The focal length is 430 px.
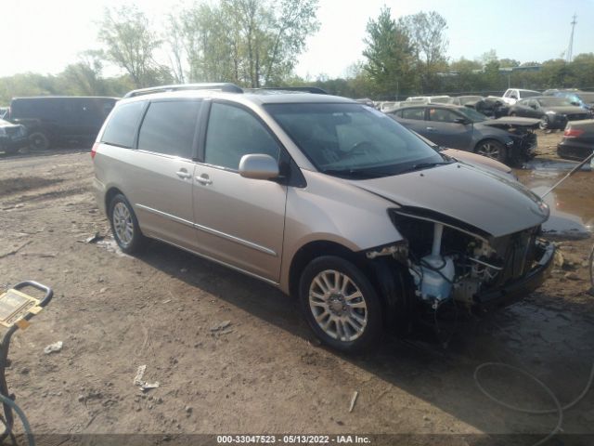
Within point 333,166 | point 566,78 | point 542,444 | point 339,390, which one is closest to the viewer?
point 542,444

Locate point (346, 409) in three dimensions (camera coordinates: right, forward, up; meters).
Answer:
(0.30, 2.62, -1.13)

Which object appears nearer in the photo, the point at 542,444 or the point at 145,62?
the point at 542,444

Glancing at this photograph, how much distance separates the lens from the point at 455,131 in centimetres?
1025

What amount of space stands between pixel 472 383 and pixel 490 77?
44748 mm

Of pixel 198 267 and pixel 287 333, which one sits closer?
pixel 287 333

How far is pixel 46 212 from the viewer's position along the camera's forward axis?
7441 mm

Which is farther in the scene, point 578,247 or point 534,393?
point 578,247

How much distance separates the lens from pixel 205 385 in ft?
9.48

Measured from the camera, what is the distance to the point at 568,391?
2.70 metres

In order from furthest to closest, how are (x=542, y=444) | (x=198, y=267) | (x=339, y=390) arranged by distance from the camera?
(x=198, y=267)
(x=339, y=390)
(x=542, y=444)

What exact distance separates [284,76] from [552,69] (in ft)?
84.0

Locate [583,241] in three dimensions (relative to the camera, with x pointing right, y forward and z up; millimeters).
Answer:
(3471, 5242, -219)

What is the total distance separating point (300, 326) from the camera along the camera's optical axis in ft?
11.8

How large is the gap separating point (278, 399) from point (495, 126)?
9.95 metres

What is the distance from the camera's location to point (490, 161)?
15.1 ft

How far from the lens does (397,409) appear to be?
2.62 m

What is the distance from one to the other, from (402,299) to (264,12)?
34.5 meters

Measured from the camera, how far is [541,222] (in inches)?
122

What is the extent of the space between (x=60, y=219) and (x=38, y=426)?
201 inches

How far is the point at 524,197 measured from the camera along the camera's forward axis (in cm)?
333

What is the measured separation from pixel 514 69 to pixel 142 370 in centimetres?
5341

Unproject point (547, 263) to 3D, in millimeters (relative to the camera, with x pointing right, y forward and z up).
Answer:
(1891, 3270, -305)
